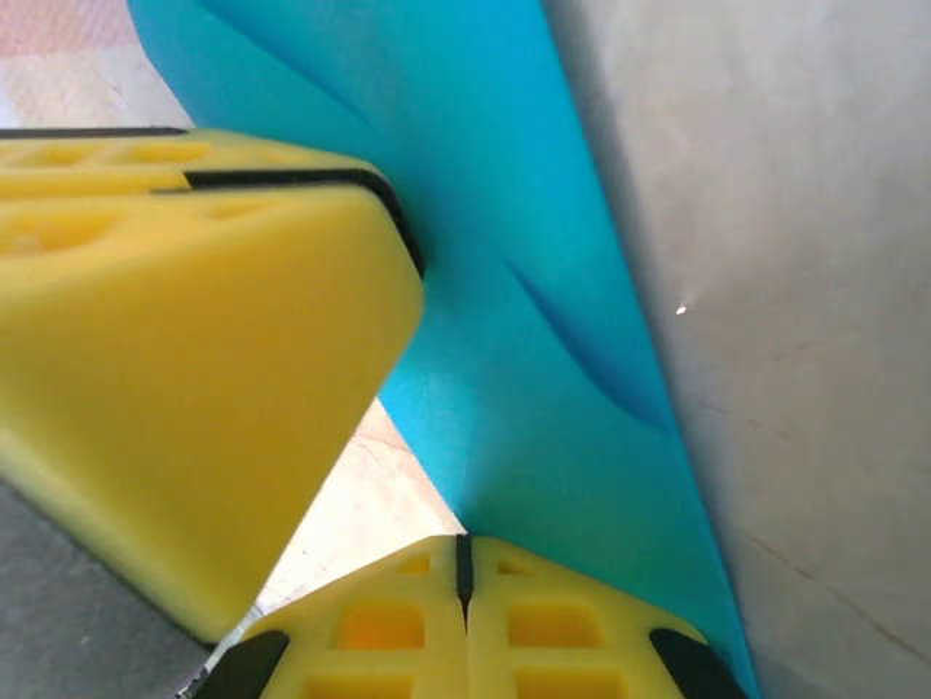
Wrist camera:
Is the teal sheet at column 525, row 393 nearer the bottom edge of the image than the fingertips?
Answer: No.
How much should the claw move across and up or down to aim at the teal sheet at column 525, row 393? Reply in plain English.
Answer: 0.2 inches to the right and 1.5 inches up in the end effector's frame.
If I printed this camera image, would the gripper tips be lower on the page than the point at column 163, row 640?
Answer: No.
